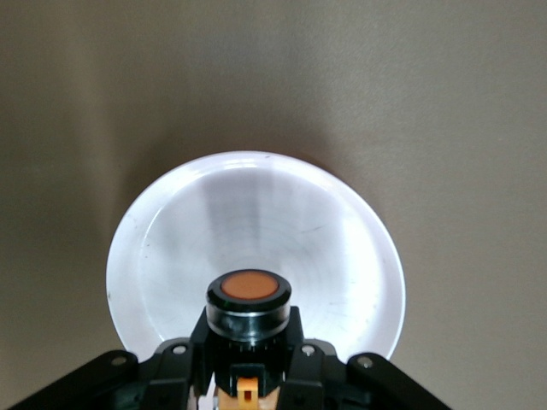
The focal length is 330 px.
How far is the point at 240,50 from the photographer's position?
190 millimetres

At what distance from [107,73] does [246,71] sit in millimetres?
85

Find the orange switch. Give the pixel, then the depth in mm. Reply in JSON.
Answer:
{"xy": [249, 295], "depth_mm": 132}

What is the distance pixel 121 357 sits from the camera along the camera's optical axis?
0.111 metres

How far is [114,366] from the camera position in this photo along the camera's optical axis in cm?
10.6

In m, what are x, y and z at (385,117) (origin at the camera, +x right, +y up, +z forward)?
(0.064, 0.052, 0.191)

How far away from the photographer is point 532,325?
21.3 centimetres

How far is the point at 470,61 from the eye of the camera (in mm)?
181

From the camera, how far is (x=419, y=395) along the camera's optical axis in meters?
0.095

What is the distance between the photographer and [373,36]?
182 millimetres

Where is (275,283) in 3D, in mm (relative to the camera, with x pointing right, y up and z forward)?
(0, -33, 143)

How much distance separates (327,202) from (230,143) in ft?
0.226

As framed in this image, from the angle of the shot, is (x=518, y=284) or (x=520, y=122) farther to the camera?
(x=518, y=284)

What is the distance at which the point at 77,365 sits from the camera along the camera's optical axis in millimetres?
249

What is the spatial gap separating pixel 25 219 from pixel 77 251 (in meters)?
0.041

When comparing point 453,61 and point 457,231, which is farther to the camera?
point 457,231

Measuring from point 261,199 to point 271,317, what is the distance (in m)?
0.092
